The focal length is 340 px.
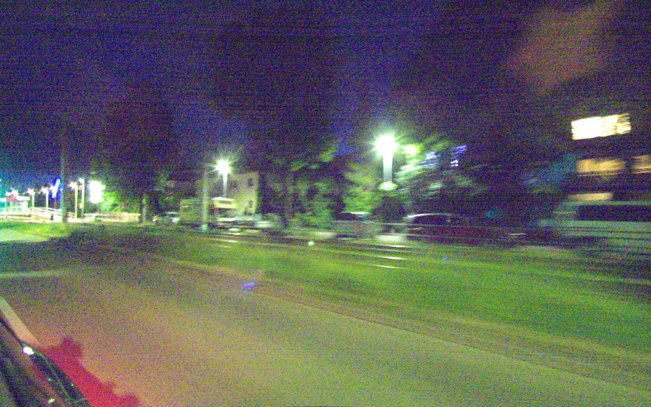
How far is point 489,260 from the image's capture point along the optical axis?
9.64 m

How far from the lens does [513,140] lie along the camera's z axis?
20.3 m

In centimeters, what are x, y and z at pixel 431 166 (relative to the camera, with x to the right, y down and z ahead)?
(728, -230, 2213)

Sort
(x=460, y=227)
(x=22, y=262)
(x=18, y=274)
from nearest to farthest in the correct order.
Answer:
(x=18, y=274)
(x=22, y=262)
(x=460, y=227)

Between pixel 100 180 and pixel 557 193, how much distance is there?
5705 cm

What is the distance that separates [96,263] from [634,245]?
15573 mm

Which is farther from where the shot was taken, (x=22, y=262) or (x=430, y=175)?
(x=430, y=175)

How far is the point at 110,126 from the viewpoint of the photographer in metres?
33.0

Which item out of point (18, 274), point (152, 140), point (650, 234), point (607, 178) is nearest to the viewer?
point (18, 274)

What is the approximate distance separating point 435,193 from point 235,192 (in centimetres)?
3326

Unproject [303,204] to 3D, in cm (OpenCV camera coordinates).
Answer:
(-153, 20, 3041)

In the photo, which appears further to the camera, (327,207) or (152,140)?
(152,140)

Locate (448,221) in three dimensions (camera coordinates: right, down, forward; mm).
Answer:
(5441, 806, 14340)

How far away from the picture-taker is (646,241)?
10.1 m

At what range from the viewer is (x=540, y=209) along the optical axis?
3005cm

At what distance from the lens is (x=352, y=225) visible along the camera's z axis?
57.2ft

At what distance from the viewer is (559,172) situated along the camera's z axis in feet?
86.8

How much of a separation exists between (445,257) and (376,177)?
18.0 meters

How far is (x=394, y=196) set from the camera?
23085 millimetres

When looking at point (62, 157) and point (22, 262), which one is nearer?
point (22, 262)

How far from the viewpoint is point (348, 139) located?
28.3 m

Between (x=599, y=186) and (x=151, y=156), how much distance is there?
37272mm

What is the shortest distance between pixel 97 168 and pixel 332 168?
121ft
